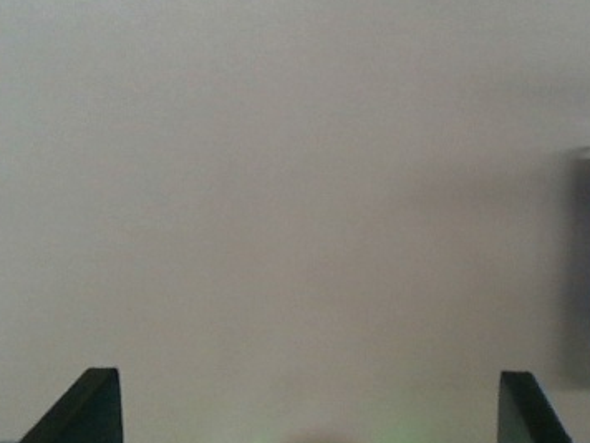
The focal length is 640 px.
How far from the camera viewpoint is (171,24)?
2.040 feet

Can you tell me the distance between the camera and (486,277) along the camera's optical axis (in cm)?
67.8

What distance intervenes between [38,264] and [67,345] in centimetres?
10.1

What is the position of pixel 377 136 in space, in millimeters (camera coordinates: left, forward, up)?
(-83, 638, 85)

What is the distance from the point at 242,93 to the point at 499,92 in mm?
254

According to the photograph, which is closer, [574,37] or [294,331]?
[574,37]

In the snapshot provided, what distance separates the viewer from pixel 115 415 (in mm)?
158

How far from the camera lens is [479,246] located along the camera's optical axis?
26.22 inches

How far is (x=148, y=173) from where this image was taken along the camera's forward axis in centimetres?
67.8

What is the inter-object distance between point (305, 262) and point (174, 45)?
0.852 feet

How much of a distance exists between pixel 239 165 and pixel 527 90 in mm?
299

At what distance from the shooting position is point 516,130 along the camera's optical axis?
620 millimetres

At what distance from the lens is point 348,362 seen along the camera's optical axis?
2.394 ft

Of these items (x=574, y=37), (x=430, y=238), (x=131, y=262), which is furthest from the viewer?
(x=131, y=262)

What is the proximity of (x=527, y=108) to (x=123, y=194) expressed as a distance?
0.424 meters

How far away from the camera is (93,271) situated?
723mm

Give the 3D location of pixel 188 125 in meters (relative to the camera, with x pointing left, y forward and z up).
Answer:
(0.107, 0.655, 0.098)

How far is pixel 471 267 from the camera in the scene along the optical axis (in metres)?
0.676

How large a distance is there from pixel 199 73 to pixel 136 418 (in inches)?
16.21

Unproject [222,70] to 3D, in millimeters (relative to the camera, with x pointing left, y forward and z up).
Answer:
(71, 632, 149)

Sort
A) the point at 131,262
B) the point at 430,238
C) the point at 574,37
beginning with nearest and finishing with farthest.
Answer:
the point at 574,37 → the point at 430,238 → the point at 131,262

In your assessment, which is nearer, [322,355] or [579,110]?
[579,110]
